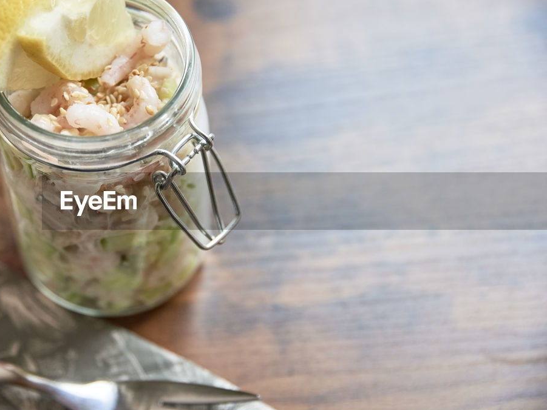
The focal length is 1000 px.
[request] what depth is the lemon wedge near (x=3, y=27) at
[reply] 0.397 m
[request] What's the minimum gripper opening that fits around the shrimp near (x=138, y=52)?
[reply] 0.011 m
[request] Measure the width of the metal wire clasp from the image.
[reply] 0.030 m
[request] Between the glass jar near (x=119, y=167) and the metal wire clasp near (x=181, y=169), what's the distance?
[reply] 0.026 m
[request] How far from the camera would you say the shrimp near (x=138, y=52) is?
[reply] 0.433 m
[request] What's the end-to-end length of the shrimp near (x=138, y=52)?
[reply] 0.037 m
